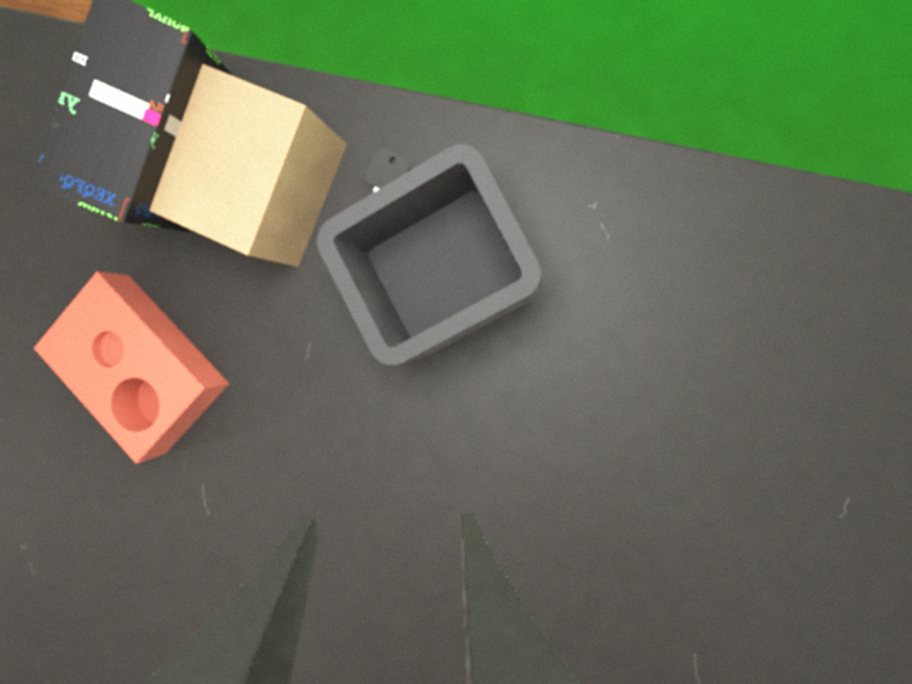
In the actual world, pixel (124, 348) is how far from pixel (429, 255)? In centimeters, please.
18.0 centimeters.

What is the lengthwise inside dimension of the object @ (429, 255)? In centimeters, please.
6.8 centimeters.

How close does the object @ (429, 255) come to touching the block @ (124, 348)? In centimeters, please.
10.5 centimeters.

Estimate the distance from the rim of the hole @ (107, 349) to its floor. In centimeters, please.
0.6 centimeters.

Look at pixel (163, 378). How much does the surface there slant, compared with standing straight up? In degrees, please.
90 degrees.

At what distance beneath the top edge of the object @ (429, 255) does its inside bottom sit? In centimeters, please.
4.8 centimeters.

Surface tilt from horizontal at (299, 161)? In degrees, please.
90 degrees.

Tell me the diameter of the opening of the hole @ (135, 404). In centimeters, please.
3.1 centimeters.

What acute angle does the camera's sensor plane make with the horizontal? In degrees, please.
9 degrees.

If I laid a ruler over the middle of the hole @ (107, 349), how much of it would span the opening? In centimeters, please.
2.1 centimeters.

